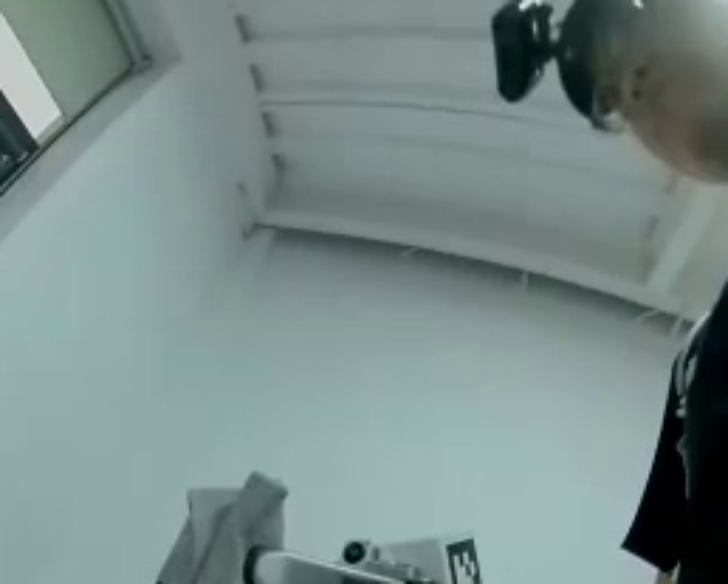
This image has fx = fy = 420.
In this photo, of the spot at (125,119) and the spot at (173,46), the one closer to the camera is the spot at (125,119).
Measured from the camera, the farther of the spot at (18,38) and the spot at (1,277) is the spot at (18,38).
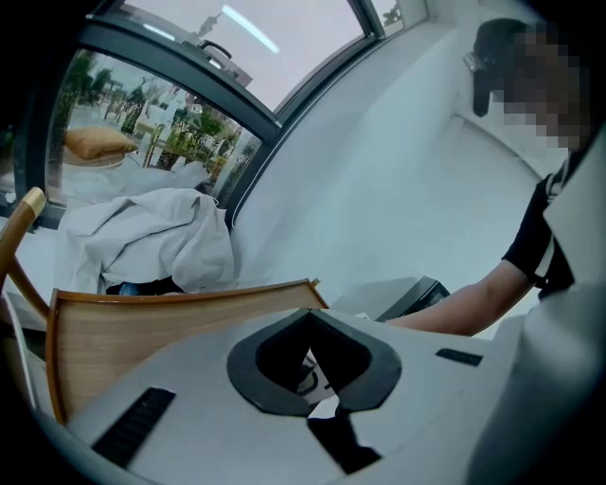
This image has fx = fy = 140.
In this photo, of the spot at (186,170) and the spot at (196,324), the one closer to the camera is the spot at (196,324).
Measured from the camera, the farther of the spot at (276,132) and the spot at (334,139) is the spot at (276,132).
